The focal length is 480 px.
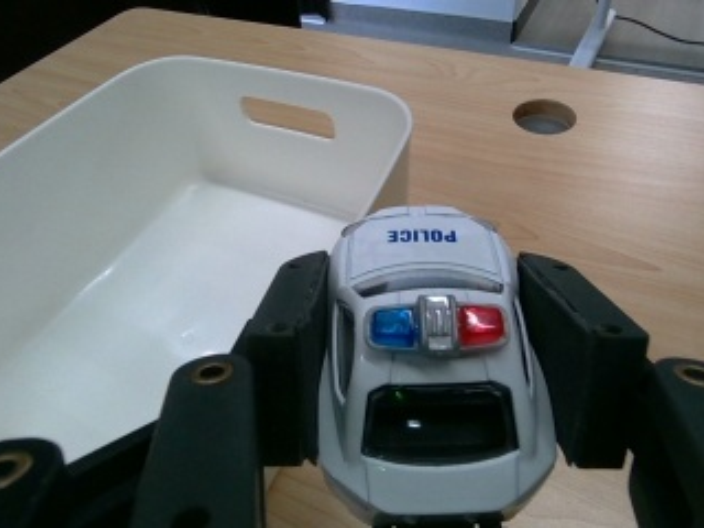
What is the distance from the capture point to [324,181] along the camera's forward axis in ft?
1.056

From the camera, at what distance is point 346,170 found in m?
0.306

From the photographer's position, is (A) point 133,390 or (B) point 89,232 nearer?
(A) point 133,390

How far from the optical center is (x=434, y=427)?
3.07 inches

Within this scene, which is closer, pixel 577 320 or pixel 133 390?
pixel 577 320

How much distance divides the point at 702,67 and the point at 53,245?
179.0 cm

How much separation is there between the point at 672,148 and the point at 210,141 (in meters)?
0.337

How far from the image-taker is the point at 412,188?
341mm

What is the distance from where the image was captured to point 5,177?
0.868 feet

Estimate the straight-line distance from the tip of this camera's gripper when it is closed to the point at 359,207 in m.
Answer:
0.214

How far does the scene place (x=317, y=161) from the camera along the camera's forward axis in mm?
313

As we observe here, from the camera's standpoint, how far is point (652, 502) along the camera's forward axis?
2.58 inches

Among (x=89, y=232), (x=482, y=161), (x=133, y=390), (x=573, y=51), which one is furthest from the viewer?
(x=573, y=51)

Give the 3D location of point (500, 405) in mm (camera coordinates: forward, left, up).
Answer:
(77, -25, -23)

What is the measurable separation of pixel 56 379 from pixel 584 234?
0.324 meters

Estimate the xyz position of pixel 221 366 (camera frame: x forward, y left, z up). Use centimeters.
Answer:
(7.2, 1.9, -1.5)

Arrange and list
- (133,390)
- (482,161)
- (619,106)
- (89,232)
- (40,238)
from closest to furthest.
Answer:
(133,390) < (40,238) < (89,232) < (482,161) < (619,106)

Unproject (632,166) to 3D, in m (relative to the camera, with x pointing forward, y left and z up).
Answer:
(0.328, -0.200, 0.070)

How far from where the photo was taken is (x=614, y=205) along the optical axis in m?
0.306

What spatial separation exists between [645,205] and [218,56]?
43.4 centimetres

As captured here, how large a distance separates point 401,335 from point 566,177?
296mm

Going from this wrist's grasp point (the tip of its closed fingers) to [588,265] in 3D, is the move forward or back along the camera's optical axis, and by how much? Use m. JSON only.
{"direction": "forward", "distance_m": 0.167}

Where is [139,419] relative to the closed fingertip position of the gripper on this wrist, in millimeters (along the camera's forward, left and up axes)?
(142, 125, -72)

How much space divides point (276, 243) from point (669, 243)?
0.249 meters

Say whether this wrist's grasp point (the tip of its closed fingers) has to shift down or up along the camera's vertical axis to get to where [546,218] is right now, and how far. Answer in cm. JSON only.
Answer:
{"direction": "up", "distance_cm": 3.8}

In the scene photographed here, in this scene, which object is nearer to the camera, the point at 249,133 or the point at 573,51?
the point at 249,133

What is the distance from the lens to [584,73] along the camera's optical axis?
40.8 centimetres
